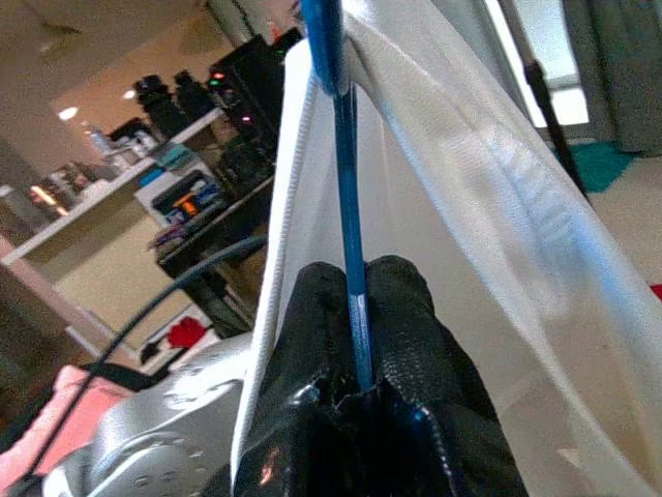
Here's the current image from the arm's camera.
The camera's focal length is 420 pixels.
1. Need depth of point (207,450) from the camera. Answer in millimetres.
Approx. 220 mm
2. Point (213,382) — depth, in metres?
Approx. 0.23 m
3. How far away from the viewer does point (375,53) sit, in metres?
Approx. 0.09 m
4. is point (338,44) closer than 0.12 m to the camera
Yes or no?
Yes
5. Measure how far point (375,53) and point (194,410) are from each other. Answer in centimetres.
Approx. 20 cm
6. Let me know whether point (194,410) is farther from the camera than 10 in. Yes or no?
No
